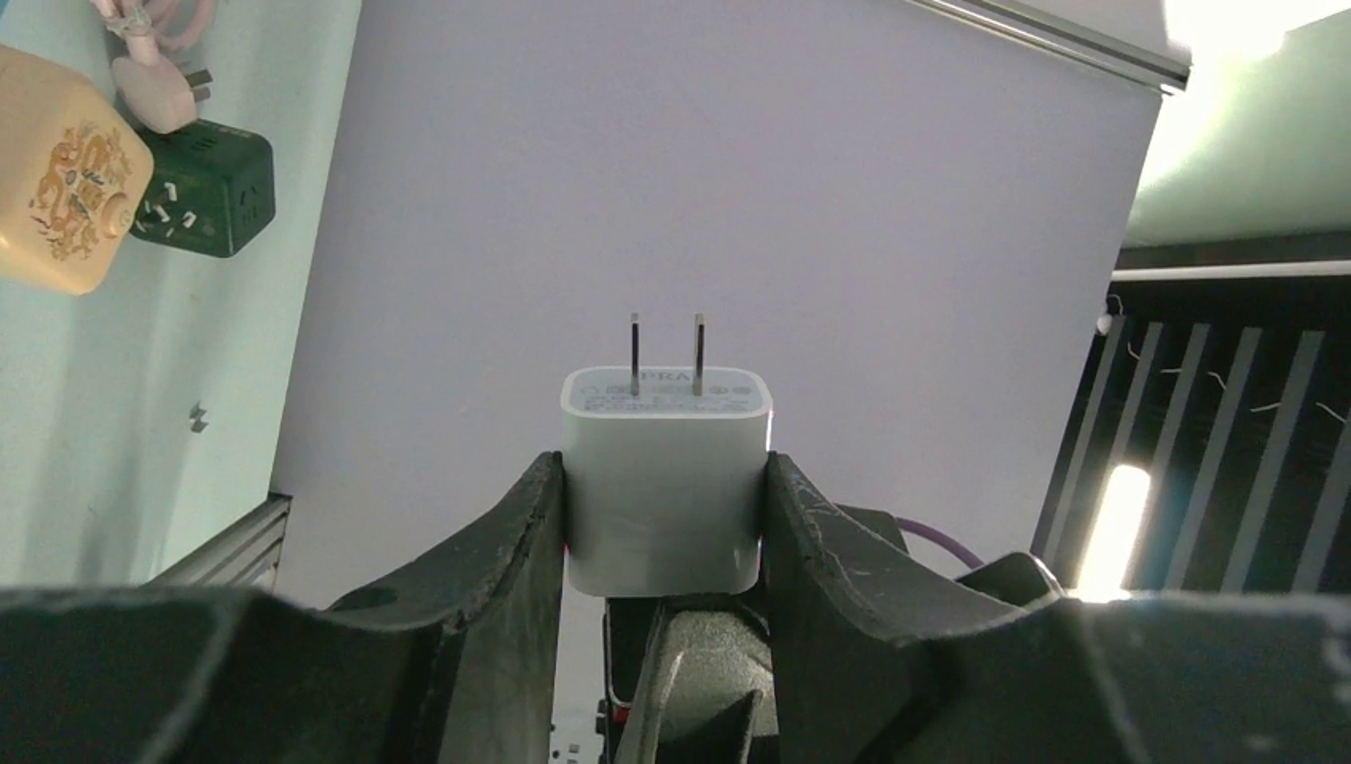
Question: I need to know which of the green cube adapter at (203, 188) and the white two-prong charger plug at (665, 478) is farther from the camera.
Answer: That would be the green cube adapter.

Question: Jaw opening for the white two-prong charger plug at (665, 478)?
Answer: Around 4.0 cm across.

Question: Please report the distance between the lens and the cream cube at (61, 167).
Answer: Somewhere near 19.3 cm.

